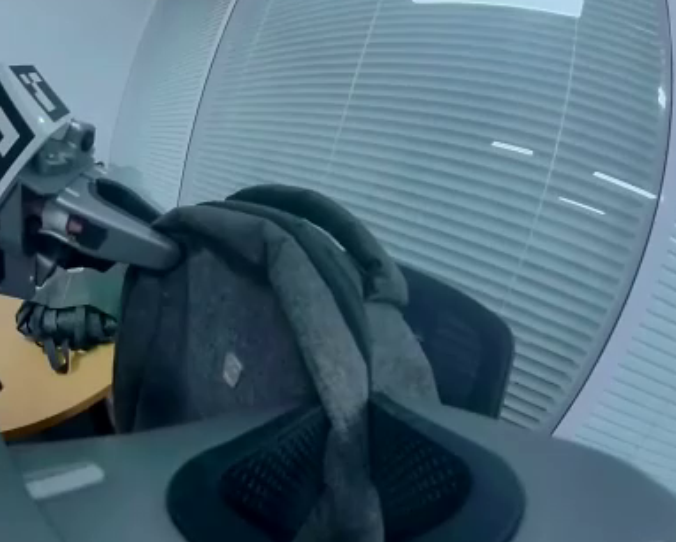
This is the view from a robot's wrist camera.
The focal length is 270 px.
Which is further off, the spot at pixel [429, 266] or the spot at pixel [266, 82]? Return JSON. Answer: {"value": "spot at pixel [266, 82]"}
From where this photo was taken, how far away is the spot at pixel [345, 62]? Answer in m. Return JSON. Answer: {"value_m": 0.447}
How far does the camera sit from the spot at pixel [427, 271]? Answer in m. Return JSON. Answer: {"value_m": 0.393}
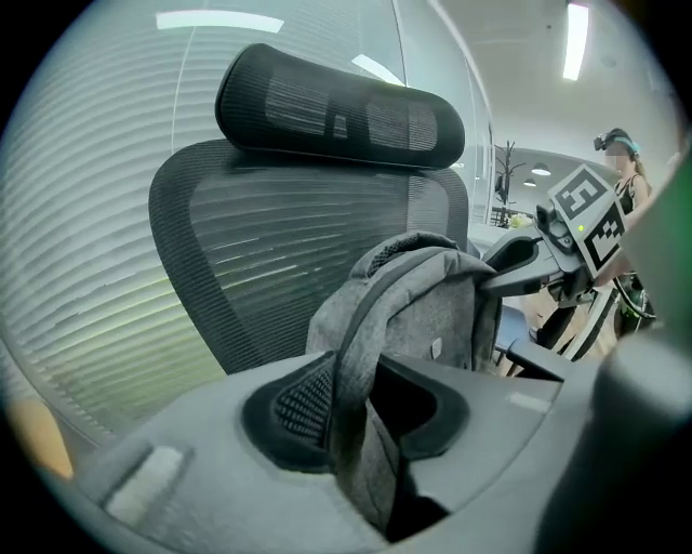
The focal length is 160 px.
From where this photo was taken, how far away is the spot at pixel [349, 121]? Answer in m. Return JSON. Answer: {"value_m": 0.150}
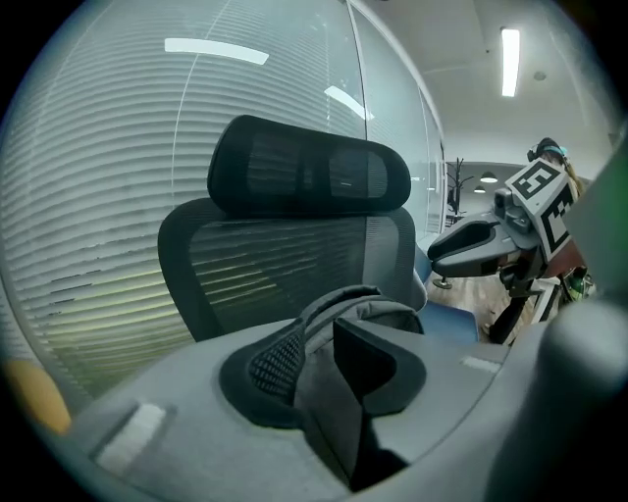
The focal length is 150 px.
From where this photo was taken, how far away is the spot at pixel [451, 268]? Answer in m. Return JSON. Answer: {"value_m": 0.137}
